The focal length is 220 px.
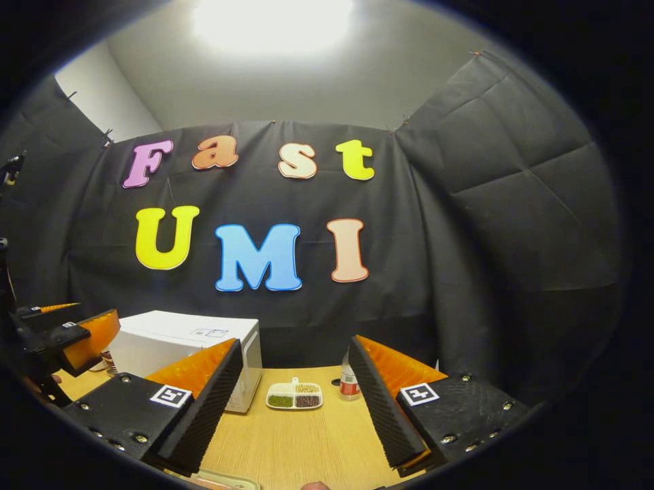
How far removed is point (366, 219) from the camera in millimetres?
960

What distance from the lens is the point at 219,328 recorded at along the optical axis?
497 millimetres

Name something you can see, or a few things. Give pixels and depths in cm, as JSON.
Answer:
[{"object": "white divided food dish", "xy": [294, 396], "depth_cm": 48.1}]

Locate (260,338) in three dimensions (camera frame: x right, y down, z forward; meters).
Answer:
(-0.263, 0.441, 0.793)

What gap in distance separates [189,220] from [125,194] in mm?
451

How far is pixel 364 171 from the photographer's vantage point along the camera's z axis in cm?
100.5

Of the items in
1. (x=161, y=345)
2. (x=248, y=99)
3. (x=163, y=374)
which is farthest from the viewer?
(x=248, y=99)

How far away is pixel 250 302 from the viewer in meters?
0.813

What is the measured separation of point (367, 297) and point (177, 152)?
4.112 ft

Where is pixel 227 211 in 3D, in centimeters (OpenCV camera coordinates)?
(-42.4, -16.6, 86.0)

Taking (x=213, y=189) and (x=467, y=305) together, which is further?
(x=213, y=189)

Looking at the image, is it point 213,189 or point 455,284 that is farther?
point 213,189

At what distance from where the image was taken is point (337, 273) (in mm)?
893

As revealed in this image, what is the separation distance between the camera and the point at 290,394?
492mm

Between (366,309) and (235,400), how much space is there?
2.122 feet

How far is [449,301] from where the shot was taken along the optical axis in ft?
2.237

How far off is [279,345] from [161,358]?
21.04 inches

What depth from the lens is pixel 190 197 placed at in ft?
2.728
